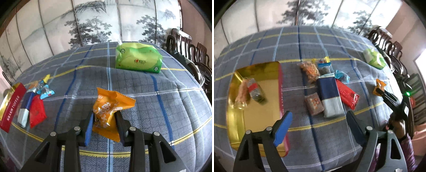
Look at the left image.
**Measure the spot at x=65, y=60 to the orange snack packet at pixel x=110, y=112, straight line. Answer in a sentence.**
The vector from the spot at x=65, y=60 to the orange snack packet at pixel x=110, y=112 has a length of 37.0 cm.

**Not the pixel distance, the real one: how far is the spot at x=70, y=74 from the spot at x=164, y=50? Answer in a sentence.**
Measured point to point, the spot at x=70, y=74 and the spot at x=164, y=50 are 49.6 cm apart.

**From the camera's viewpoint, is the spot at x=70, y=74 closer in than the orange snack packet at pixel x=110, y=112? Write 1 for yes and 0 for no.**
0

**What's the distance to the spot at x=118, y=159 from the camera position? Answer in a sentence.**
Seen from the camera, the spot at x=118, y=159 lies at a depth of 8.3 cm.

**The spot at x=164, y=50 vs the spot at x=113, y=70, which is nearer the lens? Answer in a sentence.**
Between the spot at x=164, y=50 and the spot at x=113, y=70, the lens is nearest to the spot at x=113, y=70.

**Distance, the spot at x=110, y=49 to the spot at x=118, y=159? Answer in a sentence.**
A string stretched from the spot at x=110, y=49 to the spot at x=118, y=159 would measure 40.6 cm.

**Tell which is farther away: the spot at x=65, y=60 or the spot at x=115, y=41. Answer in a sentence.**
Of the spot at x=65, y=60 and the spot at x=115, y=41, the one with the larger depth is the spot at x=115, y=41.

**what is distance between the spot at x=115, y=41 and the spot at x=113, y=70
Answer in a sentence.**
As the crow flies, the spot at x=115, y=41 to the spot at x=113, y=70 is 91.1 cm.

